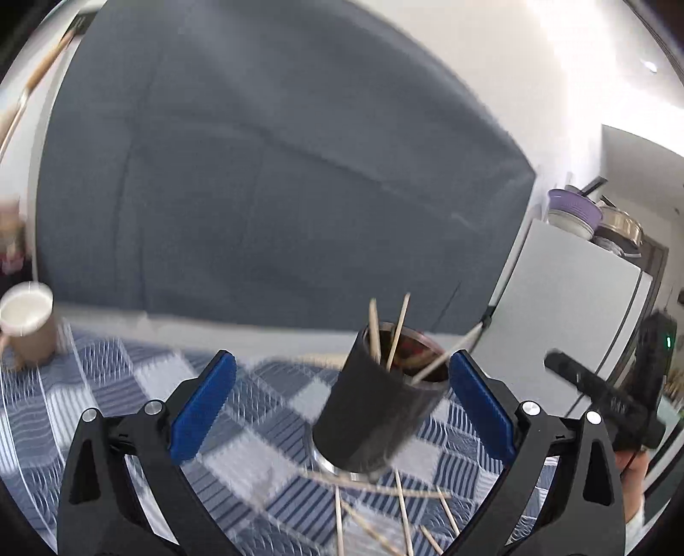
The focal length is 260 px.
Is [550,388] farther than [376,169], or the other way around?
[550,388]

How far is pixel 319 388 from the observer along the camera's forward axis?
0.372m

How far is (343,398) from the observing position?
0.758 ft

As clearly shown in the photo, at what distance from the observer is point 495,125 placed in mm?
491

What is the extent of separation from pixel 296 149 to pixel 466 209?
0.418 meters

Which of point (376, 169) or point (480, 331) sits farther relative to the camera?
point (480, 331)

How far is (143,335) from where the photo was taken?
1.143 ft

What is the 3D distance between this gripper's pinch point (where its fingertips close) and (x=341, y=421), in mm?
146

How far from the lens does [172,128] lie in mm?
256

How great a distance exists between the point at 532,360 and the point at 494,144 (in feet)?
2.248

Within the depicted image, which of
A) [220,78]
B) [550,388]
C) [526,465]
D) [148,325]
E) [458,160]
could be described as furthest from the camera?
[550,388]

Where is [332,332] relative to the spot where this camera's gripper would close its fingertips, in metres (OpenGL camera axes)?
(-0.018, -0.079, -0.401)

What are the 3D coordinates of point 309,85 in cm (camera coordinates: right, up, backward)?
(-4.7, 28.0, -30.9)

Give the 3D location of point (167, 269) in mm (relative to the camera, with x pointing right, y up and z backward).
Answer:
(-260, 12, -333)

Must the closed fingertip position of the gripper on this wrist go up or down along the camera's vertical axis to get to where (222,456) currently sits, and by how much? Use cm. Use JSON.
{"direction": "down", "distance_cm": 15.1}

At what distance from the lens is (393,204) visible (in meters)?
0.462

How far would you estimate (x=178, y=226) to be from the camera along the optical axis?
1.040ft

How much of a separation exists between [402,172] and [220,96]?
1.081 ft

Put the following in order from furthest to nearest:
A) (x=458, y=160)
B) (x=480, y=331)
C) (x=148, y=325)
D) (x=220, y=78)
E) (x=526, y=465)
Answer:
(x=480, y=331)
(x=458, y=160)
(x=148, y=325)
(x=220, y=78)
(x=526, y=465)

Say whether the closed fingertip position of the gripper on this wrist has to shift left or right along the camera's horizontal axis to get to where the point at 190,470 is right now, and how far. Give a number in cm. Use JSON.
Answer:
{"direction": "left", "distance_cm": 14.7}

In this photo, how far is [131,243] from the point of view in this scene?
29.0cm

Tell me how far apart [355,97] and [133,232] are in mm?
390

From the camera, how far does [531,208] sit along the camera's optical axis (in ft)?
2.352

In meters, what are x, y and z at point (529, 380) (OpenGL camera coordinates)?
(0.637, -0.349, -0.673)

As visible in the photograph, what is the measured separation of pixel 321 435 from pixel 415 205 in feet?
1.389

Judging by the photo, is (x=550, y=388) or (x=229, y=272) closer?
(x=229, y=272)

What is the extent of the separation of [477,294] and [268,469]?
735 mm
